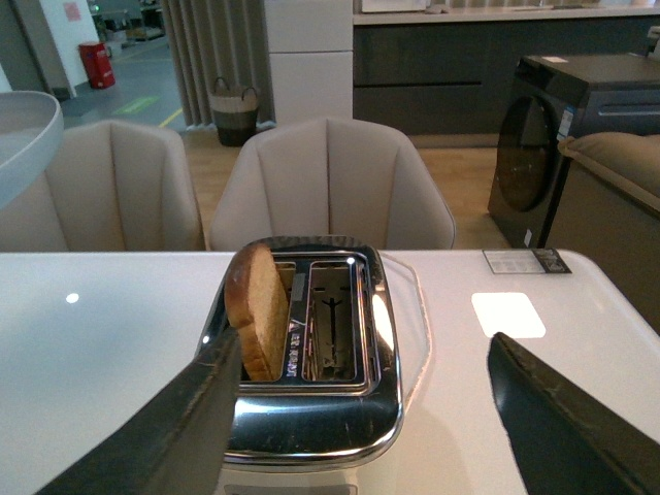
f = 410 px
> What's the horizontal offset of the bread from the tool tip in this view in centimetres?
It comes to 6.7cm left.
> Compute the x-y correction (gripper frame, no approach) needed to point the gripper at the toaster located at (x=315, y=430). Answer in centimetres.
You'd move 1.8cm left and 15.3cm down.
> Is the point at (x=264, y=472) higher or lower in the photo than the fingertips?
In the photo, the point at (x=264, y=472) appears lower than the fingertips.
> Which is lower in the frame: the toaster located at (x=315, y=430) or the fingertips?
The toaster located at (x=315, y=430) is lower in the frame.
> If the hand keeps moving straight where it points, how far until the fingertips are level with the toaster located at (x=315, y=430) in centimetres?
Estimated 8.8cm.
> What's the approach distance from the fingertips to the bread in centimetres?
The bread: 18.5cm.
